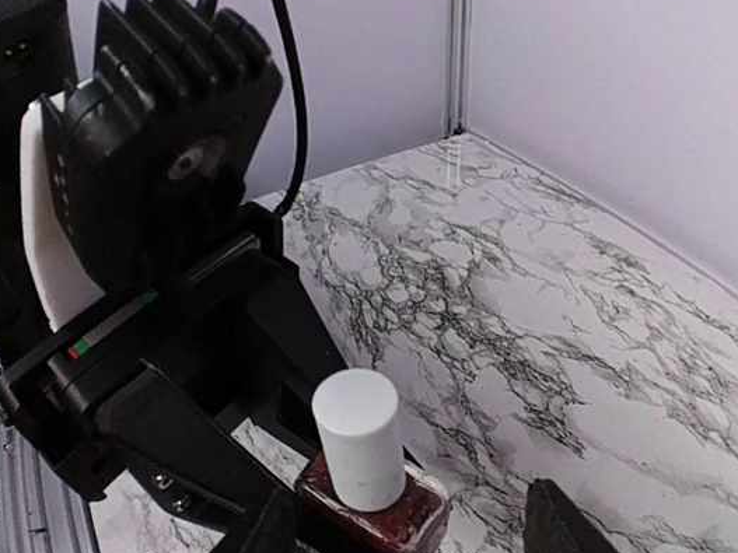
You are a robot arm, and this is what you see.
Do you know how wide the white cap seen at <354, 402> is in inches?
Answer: 0.5 inches
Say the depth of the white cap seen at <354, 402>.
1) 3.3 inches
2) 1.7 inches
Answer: 1) 3.3 inches
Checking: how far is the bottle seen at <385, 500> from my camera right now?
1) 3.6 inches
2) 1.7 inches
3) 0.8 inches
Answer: 1) 3.6 inches
